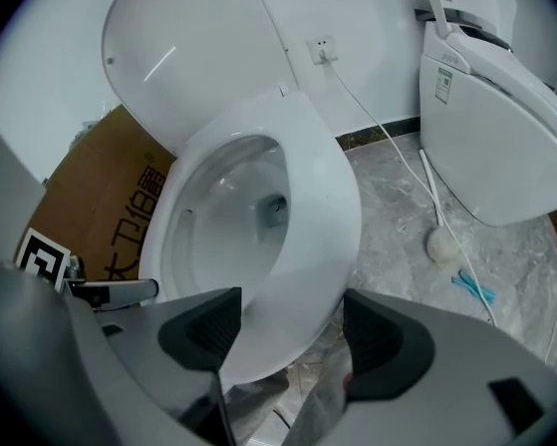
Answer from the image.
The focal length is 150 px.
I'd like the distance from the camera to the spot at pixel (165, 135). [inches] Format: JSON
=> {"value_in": 11.4}
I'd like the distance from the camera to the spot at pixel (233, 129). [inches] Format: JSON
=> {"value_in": 9.8}
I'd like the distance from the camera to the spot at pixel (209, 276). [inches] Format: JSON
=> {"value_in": 10.8}
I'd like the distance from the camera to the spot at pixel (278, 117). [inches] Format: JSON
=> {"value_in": 8.1}
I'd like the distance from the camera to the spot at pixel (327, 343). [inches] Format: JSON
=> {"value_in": 14.2}
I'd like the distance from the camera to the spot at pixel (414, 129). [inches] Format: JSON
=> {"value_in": 19.3}
